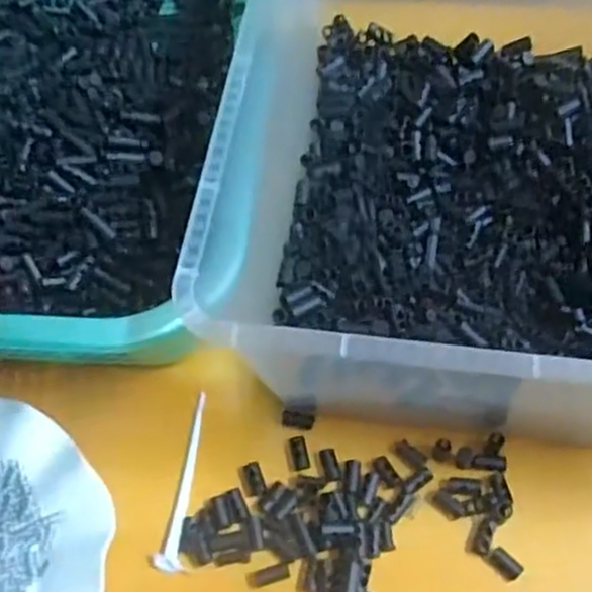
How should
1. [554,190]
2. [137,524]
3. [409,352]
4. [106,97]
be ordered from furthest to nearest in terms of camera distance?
[106,97] → [554,190] → [137,524] → [409,352]

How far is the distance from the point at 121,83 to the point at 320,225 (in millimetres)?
185

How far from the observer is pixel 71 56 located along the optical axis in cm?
57.1

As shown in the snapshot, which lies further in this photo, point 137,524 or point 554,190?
point 554,190

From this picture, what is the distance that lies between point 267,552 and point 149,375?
0.13m

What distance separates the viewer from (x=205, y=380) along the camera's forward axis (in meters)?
0.46

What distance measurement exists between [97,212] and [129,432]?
0.13 metres

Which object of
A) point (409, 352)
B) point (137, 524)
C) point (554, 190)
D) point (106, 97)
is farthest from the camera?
point (106, 97)

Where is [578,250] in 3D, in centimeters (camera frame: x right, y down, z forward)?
(16.7, -2.7, 44.8)

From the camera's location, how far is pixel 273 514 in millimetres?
411

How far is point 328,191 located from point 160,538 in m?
0.22

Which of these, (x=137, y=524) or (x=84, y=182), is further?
(x=84, y=182)

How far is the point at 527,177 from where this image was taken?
48.2 cm

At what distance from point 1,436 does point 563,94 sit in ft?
1.28

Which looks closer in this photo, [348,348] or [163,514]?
[348,348]

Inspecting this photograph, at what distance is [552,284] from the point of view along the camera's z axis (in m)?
0.44

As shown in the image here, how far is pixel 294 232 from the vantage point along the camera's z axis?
457mm

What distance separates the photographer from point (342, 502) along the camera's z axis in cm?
41.0

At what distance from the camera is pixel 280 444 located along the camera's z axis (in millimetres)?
431

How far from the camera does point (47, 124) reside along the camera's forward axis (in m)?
0.52

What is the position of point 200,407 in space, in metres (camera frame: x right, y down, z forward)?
(-0.055, 0.065, 0.448)

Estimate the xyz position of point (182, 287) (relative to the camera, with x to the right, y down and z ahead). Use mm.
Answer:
(-46, -3, 326)

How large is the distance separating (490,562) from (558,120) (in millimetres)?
272
